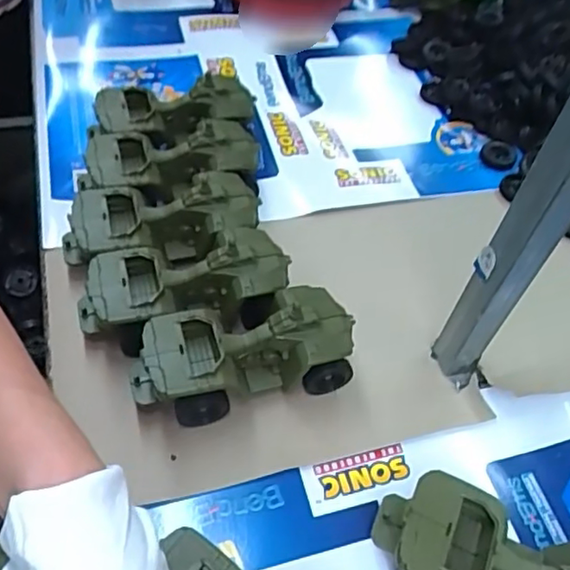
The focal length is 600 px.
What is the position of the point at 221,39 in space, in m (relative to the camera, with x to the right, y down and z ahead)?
(-0.094, -0.362, 0.890)

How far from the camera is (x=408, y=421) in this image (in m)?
0.54

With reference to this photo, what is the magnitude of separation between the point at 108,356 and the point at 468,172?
481 mm

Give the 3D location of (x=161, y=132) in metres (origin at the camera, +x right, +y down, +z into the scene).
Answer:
(-0.136, -0.168, 0.665)

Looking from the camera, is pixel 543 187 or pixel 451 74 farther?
pixel 451 74

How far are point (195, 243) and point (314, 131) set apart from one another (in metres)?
0.26

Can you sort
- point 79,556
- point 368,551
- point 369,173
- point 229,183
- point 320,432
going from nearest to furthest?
point 79,556
point 368,551
point 320,432
point 229,183
point 369,173

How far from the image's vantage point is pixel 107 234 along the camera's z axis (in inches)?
21.79

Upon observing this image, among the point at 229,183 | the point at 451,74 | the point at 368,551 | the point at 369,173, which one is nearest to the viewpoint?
the point at 368,551

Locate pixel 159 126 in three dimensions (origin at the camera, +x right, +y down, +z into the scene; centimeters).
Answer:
(-13.7, -17.3, 65.7)

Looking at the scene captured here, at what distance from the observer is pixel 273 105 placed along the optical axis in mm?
791

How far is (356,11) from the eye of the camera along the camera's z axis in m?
1.00

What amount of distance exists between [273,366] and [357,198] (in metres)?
0.26

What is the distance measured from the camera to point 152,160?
0.62 metres

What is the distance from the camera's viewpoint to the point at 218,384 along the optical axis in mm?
479

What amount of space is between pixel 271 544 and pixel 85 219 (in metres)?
0.33

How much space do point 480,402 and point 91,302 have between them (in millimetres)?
360

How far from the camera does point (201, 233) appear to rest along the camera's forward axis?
0.60 m

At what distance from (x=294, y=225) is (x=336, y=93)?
0.25 metres

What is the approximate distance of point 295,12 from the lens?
926mm

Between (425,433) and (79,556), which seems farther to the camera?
(425,433)

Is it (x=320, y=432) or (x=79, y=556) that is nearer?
(x=79, y=556)

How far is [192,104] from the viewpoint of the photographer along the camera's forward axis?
675 millimetres
